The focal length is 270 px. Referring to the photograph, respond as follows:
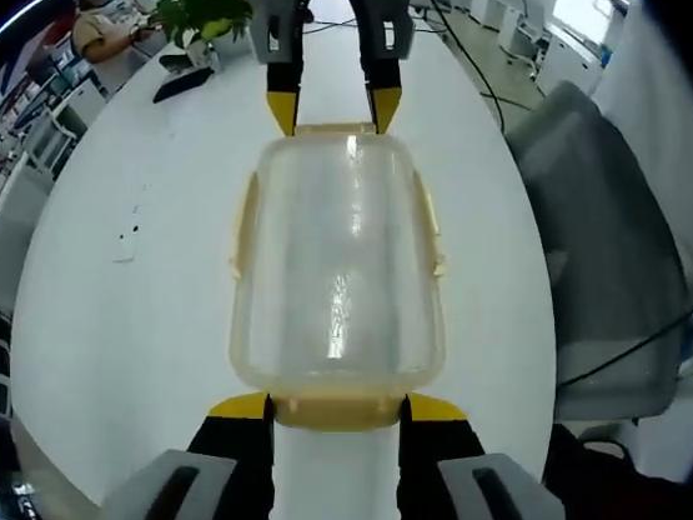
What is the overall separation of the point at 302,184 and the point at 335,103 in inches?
12.28

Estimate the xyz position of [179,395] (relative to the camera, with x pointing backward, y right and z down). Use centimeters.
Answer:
(-22.3, -18.7, 15.0)

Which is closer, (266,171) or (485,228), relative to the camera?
(266,171)

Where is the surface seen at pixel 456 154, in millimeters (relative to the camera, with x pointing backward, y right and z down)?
(-337, 159, -153)

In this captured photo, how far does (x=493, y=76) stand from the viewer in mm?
1790

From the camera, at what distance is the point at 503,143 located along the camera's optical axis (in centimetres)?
35.3

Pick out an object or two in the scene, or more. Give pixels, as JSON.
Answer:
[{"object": "white table", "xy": [105, 339]}, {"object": "clear plastic food container", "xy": [337, 264]}, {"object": "potted plant", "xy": [199, 9]}, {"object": "yellow side latches", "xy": [242, 220]}, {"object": "grey chair", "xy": [617, 239]}]

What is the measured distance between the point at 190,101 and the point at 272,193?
0.512 meters

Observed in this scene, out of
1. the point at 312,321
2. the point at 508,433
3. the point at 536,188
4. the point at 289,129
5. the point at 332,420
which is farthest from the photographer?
the point at 536,188

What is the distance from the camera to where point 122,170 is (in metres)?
0.366

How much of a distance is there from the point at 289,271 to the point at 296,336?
0.113 feet

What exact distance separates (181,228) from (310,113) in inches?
10.32

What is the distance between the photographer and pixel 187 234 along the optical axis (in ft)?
0.977

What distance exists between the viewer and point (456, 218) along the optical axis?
0.296m

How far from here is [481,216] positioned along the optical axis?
0.975 feet

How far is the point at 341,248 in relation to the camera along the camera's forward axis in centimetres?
14.4

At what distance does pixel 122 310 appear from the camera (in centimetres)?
26.0

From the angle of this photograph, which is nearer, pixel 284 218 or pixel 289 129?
pixel 284 218
